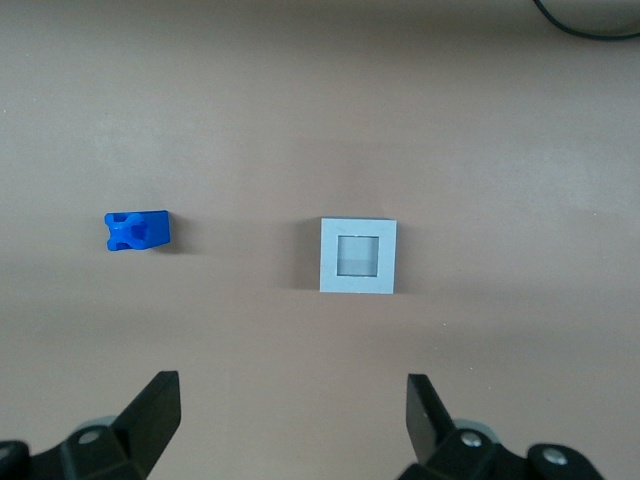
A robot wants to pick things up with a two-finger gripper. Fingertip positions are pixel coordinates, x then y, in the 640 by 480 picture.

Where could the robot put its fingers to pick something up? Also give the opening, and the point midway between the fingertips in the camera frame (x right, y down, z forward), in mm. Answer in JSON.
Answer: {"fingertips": [[117, 201], [144, 260]], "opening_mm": 79, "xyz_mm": [-239, -12, 473]}

